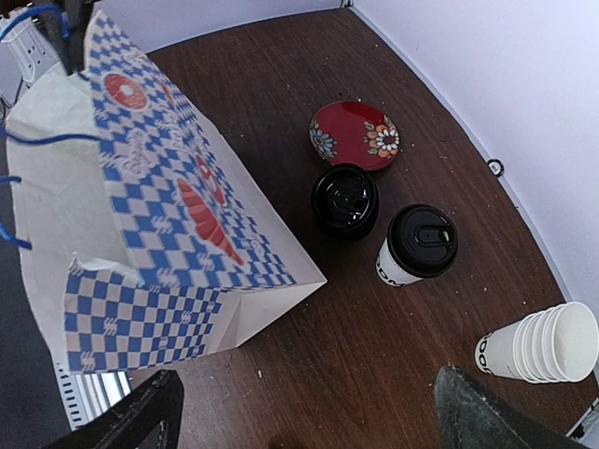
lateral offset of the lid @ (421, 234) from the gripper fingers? Right 12.8 cm
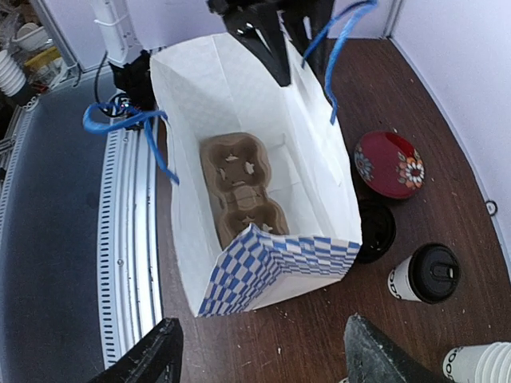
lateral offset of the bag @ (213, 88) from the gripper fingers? Left 7.1 cm
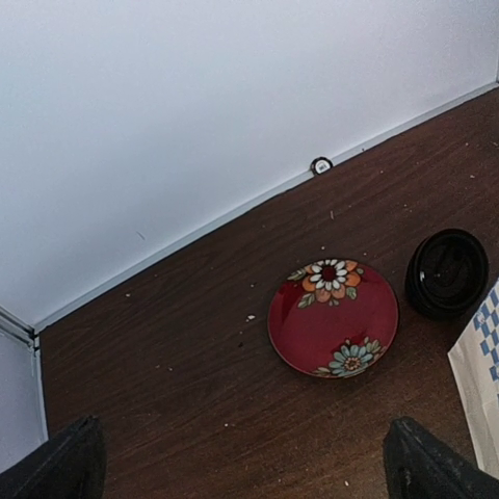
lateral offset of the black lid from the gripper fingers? Right 22.2 cm
